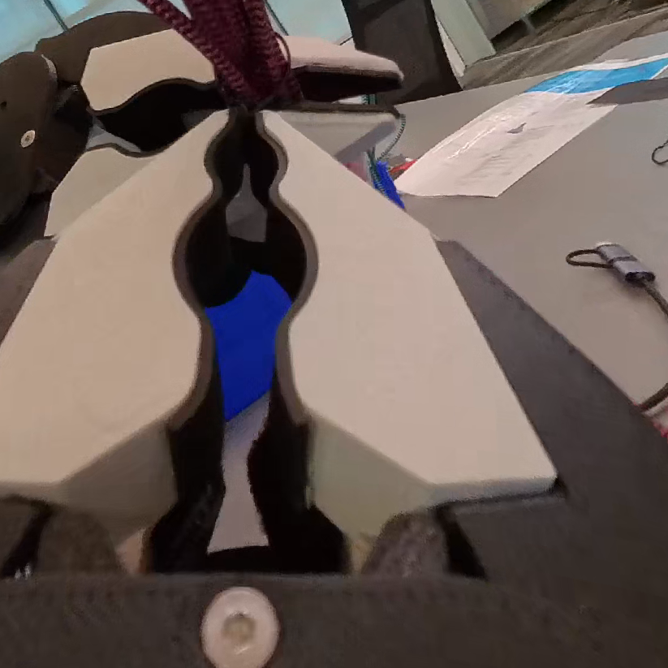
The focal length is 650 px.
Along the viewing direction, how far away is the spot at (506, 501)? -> about 71 mm
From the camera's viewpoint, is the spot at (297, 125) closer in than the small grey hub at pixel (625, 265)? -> yes
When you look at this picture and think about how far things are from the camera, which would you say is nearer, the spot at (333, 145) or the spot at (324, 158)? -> the spot at (324, 158)
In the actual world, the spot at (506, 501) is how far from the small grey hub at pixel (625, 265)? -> about 375 mm
